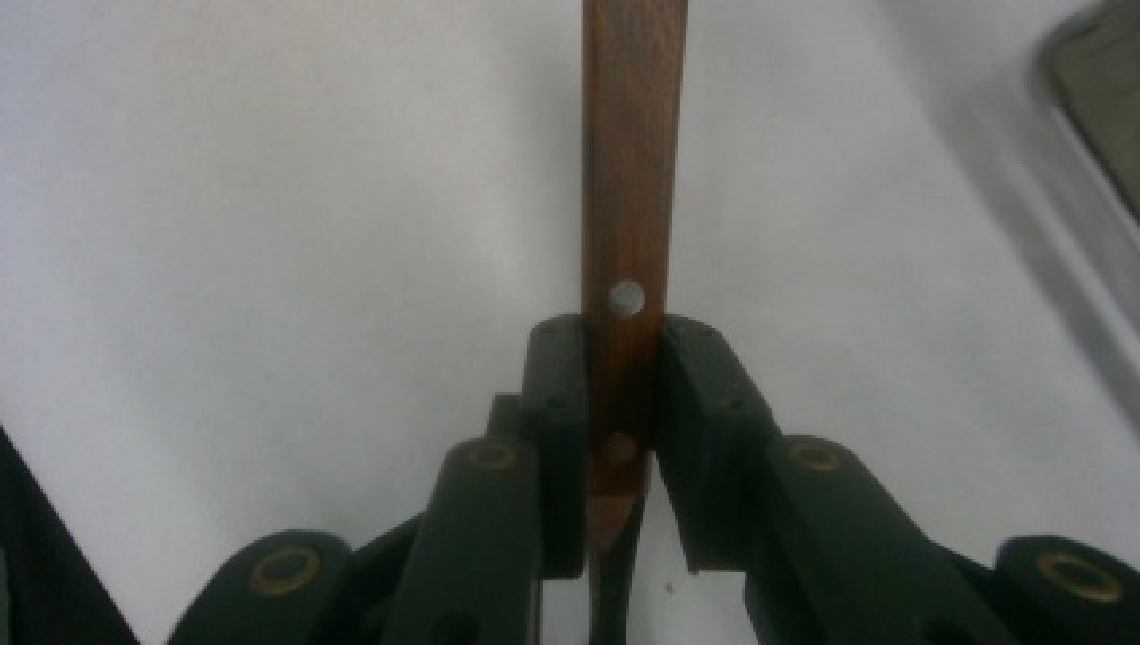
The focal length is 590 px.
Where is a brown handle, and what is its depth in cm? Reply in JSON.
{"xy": [635, 28], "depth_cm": 7.2}
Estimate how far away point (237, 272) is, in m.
0.136
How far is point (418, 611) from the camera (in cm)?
4.6
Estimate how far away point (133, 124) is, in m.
0.136
